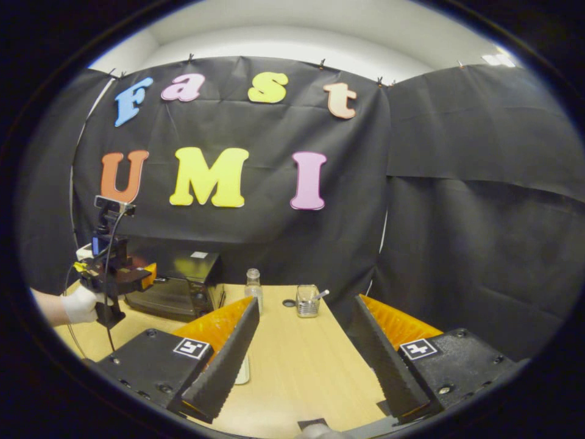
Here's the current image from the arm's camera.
Prompt: Camera distance of the electric oven @ (181, 283) in mm?
Response: 431 mm.

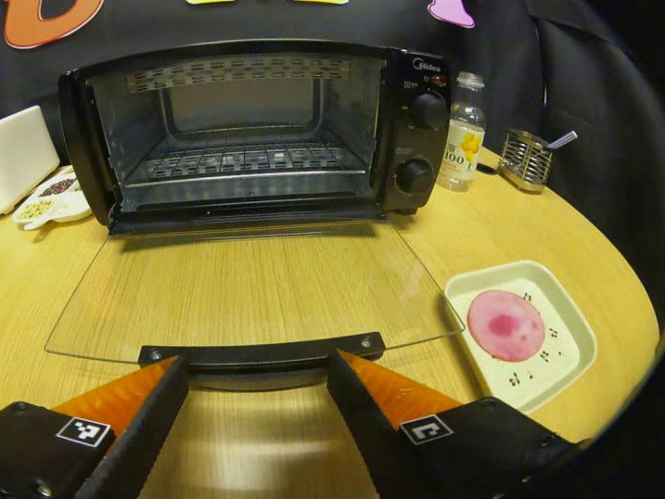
Prompt: Camera distance of the rack @ (240, 162) in mm?
Response: 276 mm.

